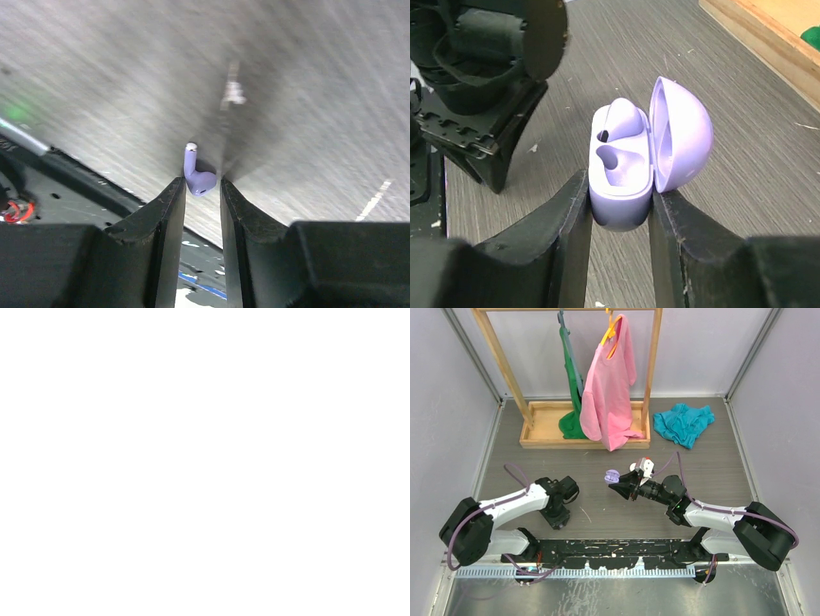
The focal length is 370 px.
the lilac charging case located at (623, 172) distance to camera - 12.2cm
the lid located at (683, 135) vs the spot at pixel (730, 150) nearer - The lid located at (683, 135)
depth of the spot at pixel (485, 223) - 35.8cm
far object the spot at pixel (642, 275) vs the spot at pixel (778, 33) - The spot at pixel (778, 33)
